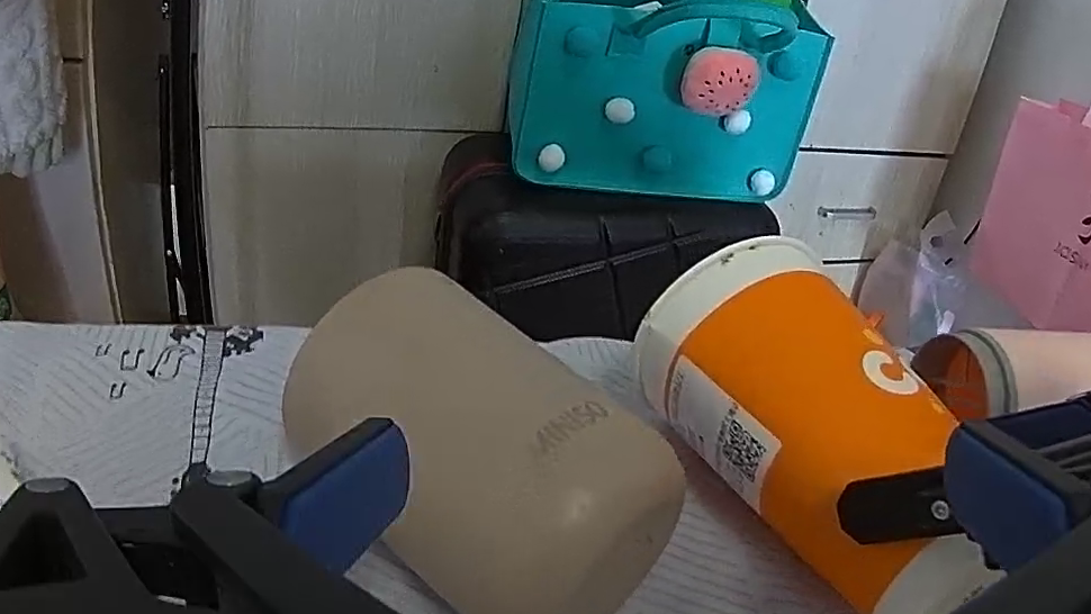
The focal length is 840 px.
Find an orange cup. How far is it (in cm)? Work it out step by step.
Position in the image: (755, 355)
Opposite edges: (750, 505), (908, 364)
Span in pixels = √((908 − 750)² + (505 − 364)²) = 212 px
Physical span ≈ 7.1 cm
Distance = focal length × physical span ÷ span in pixels = 840 × 7.1 ÷ 212 = 28.1 cm
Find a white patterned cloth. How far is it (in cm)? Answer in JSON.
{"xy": [110, 412], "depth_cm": 24.6}
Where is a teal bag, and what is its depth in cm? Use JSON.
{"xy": [655, 82], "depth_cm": 76.8}
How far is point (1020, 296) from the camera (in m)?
1.009
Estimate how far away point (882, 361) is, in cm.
27.6
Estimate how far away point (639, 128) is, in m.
0.794
